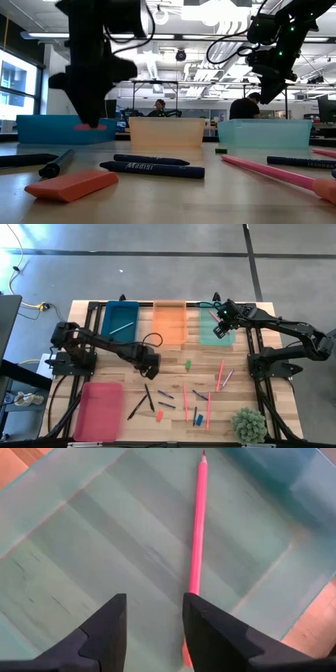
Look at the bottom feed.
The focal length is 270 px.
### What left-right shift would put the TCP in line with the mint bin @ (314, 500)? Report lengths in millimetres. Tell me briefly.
Looks like 142 mm to the right.

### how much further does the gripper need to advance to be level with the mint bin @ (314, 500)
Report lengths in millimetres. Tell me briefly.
133 mm along the approach axis.

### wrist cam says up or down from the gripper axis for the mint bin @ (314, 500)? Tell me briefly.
Up, in the image.

